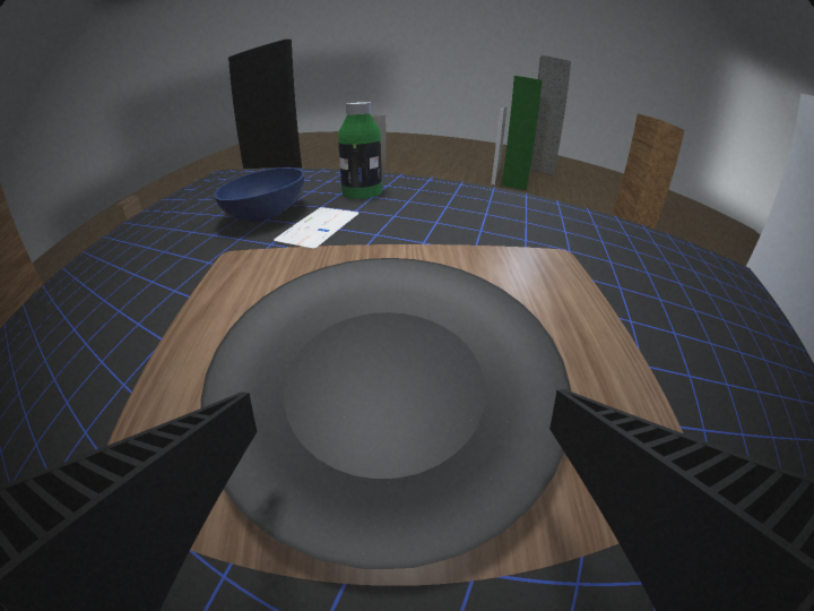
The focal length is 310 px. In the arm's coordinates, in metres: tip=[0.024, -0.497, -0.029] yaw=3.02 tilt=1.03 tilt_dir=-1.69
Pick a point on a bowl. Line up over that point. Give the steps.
Bowl: at (259, 184)
Where the gripper would land if lowered straight down: (403, 469)
Gap right in the image ≈ -0.190 m
Gap up in the image ≈ 0.336 m
Image right, in the arm's axes = (cos(yaw), sin(yaw)) = (cos(3.02), sin(3.02)) = (-0.993, 0.121)
Image up, in the arm's axes = (-sin(yaw), cos(yaw)) = (-0.121, -0.993)
Move = gap right × image right + gap up × image up = -0.190 × (-0.993, 0.121) + 0.336 × (-0.121, -0.993) = (0.148, -0.357) m
Target = tip + move = (0.024, -0.497) + (0.148, -0.357) = (0.172, -0.854) m
Distance to move = √(0.148² + (-0.357)²) = 0.386 m
Lined up to begin with (within 0.02 m)? 0.386 ≥ 0.02, so no
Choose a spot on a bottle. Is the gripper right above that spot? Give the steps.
Bottle: at (360, 153)
Where the gripper would land if lowered straight down: (403, 469)
Gap right in the image ≈ -0.048 m
Gap up in the image ≈ 0.323 m
Image right, in the arm's axes = (cos(yaw), sin(yaw)) = (cos(3.02), sin(3.02)) = (-0.993, 0.121)
Image up, in the arm's axes = (-sin(yaw), cos(yaw)) = (-0.121, -0.993)
Move = gap right × image right + gap up × image up = -0.048 × (-0.993, 0.121) + 0.323 × (-0.121, -0.993) = (0.009, -0.327) m
Target = tip + move = (0.024, -0.497) + (0.009, -0.327) = (0.033, -0.824) m
Distance to move = √(0.009² + (-0.327)²) = 0.327 m
Lined up (within 0.02 m)? 0.327 ≥ 0.02, so no
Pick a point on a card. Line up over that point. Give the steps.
Card: at (315, 227)
Where the gripper would land if lowered straight down: (403, 469)
Gap right in the image ≈ -0.089 m
Gap up in the image ≈ 0.239 m
Image right, in the arm's axes = (cos(yaw), sin(yaw)) = (cos(3.02), sin(3.02)) = (-0.993, 0.121)
Image up, in the arm's axes = (-sin(yaw), cos(yaw)) = (-0.121, -0.993)
Move = gap right × image right + gap up × image up = -0.089 × (-0.993, 0.121) + 0.239 × (-0.121, -0.993) = (0.059, -0.248) m
Target = tip + move = (0.024, -0.497) + (0.059, -0.248) = (0.083, -0.745) m
Distance to move = √(0.059² + (-0.248)²) = 0.255 m
Lined up to begin with (within 0.02 m)? 0.255 ≥ 0.02, so no
